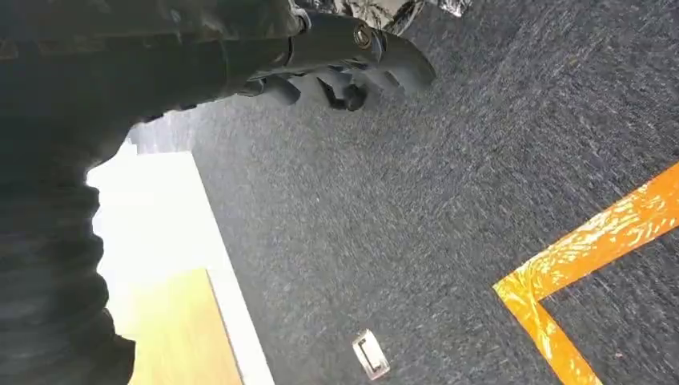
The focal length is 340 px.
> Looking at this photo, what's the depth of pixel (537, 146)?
about 51.9 centimeters
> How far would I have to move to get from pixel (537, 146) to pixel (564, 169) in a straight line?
about 5.1 centimeters
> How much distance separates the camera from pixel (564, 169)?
about 49.5 centimeters
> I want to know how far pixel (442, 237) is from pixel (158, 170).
about 202.9 centimeters
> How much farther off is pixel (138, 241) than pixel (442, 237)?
about 113.7 centimeters
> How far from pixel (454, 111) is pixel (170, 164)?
about 208.7 centimeters
